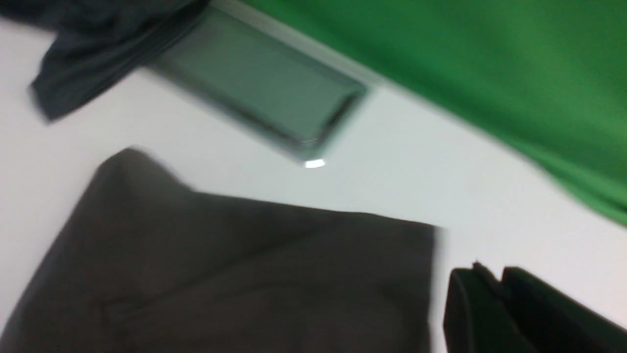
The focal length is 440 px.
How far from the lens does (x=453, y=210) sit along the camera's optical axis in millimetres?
433

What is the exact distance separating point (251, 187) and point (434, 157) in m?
0.188

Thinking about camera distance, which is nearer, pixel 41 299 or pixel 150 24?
pixel 41 299

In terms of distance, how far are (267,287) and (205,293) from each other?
0.054 meters

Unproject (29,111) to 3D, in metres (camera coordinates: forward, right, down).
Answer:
(0.462, -0.303, -0.076)

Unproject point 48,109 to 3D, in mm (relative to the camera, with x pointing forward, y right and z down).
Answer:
(456, -280, -77)

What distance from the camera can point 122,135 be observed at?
1.483 feet

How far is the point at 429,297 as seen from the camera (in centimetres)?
39.7

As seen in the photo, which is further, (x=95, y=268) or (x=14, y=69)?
(x=14, y=69)

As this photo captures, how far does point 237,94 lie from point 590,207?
37.5cm

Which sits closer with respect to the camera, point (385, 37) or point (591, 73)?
point (591, 73)

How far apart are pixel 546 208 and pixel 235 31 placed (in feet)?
1.251

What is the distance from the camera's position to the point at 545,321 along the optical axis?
0.283 feet

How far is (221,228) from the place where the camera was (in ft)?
1.362

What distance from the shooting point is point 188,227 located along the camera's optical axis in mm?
414

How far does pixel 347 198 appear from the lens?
1.418 feet

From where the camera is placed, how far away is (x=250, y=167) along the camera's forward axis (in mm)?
442

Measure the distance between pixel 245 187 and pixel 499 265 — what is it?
25.0 cm

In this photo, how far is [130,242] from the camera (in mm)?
406

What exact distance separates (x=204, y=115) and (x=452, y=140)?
26.0 cm

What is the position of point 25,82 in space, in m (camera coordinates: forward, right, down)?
(0.476, -0.318, -0.109)
